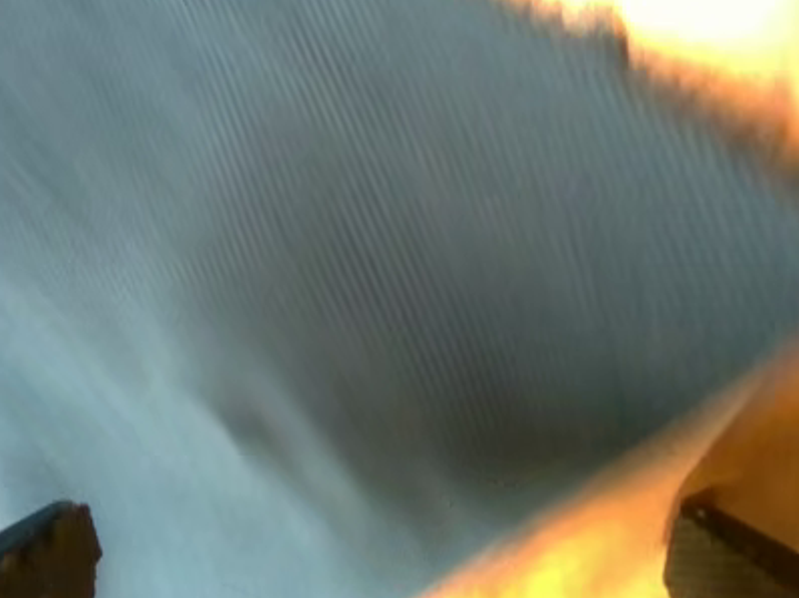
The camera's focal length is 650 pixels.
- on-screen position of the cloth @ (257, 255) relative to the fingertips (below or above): above
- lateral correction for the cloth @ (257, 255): left
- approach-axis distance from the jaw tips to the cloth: 3.1 centimeters
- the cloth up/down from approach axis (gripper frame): 3.2 centimeters up
